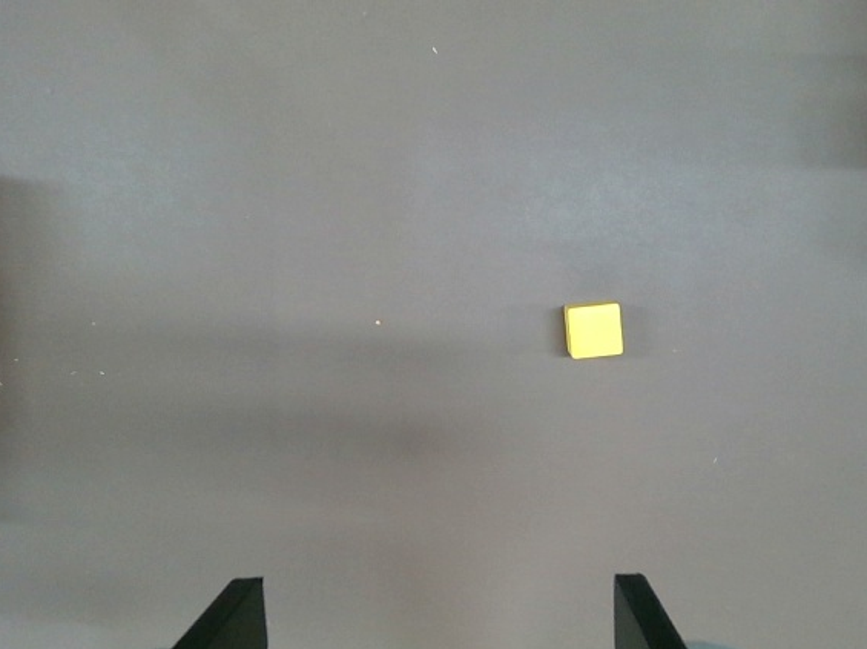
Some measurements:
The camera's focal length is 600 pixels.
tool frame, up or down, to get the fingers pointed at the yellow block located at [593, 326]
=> up
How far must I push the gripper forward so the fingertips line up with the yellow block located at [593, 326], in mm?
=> around 414 mm
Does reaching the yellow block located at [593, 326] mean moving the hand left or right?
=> right
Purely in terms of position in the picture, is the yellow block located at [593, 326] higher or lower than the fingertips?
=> higher
